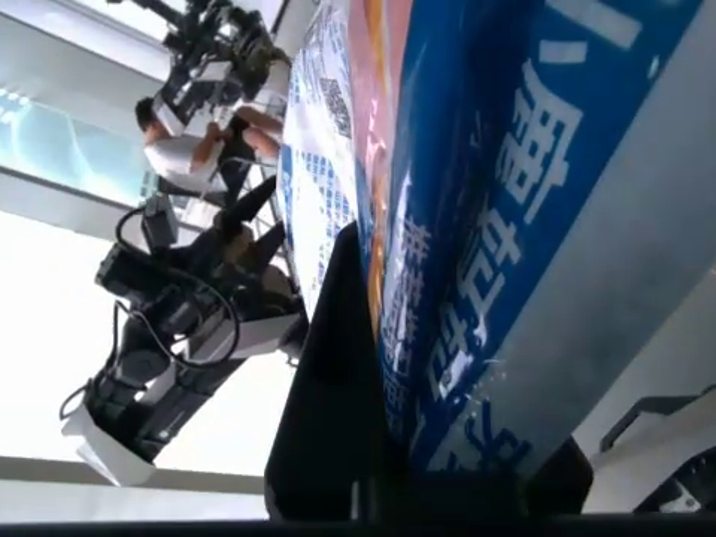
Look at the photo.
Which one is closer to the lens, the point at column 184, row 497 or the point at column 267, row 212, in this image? the point at column 267, row 212
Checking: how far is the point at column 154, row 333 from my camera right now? approximately 51.1 cm
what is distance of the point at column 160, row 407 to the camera approximately 58.1 cm
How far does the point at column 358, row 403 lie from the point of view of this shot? approximately 8.0 cm
